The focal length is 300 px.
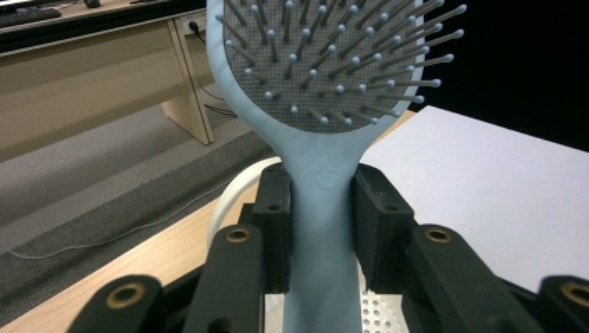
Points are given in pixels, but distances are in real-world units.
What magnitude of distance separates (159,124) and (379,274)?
2.17 metres

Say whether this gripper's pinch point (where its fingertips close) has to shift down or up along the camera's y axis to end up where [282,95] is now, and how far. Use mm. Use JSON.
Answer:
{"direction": "up", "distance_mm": 28}

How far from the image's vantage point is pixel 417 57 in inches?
3.48

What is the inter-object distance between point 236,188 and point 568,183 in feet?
1.38

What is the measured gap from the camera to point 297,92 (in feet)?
0.29

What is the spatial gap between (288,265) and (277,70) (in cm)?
5.5

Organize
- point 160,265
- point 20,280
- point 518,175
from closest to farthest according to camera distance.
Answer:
point 160,265, point 518,175, point 20,280

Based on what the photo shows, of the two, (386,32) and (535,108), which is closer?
(386,32)

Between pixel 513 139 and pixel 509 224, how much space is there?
18.2cm

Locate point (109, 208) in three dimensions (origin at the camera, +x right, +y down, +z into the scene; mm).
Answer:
(-868, 196, 1401)

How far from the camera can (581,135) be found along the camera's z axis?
2.076 feet

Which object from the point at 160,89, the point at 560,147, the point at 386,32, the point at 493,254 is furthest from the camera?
the point at 160,89

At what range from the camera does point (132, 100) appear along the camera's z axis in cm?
138.9

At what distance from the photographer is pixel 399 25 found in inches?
3.26

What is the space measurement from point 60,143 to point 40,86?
92.6 centimetres

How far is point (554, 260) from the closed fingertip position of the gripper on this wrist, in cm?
30.8

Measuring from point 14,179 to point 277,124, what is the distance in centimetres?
215.2

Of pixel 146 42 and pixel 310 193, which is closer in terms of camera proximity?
pixel 310 193

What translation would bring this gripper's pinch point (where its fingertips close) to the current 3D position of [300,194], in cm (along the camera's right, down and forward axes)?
(-0.8, 0.1, -1.9)

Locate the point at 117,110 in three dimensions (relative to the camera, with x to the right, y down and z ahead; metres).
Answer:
(-0.808, -0.258, 1.366)

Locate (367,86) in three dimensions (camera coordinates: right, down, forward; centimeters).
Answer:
(2.1, -2.3, 8.8)

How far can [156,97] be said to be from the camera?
1463 mm

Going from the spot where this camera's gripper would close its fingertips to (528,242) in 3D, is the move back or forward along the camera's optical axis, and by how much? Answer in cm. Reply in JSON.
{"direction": "forward", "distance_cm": 19.2}

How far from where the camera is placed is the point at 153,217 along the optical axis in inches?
53.20

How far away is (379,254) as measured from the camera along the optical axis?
78mm

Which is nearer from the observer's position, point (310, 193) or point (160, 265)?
point (310, 193)

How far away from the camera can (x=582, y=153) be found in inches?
16.07
